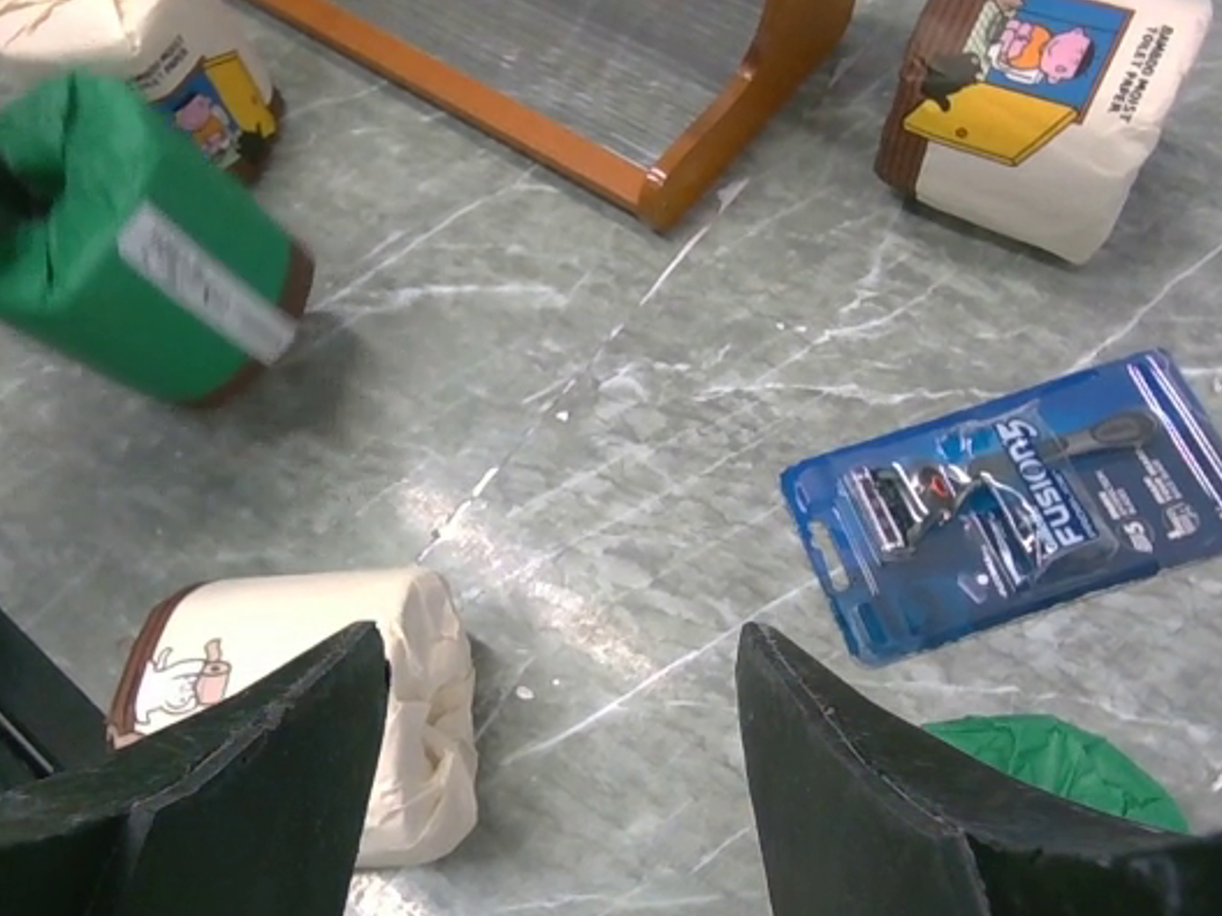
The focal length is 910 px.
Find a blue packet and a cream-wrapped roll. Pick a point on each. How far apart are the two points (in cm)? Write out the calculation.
Blue packet: at (1074, 485), depth ≈ 39.5 cm
Cream-wrapped roll: at (1039, 91), depth ≈ 38.7 cm
Difference across the image ≈ 17.0 cm
Depth difference = 39.5 - 38.7 = 0.8 cm
Straight-line distance = √(difference across the image² + depth difference²) = √(17.0² + 0.8²) = 17.0 cm
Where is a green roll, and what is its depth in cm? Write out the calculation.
Location: (158, 277)
Edge pixels: (71, 357), (190, 142)
Span in the image = √((190 - 71)² + (357 - 142)²) = 246 px
Actual span ≈ 10.5 cm
Distance = focal length · actual span / span in the image = 910 · 10.5 / 246 = 38.8 cm
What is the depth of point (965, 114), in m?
0.403
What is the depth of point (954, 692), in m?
0.393
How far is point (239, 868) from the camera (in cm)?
8.9
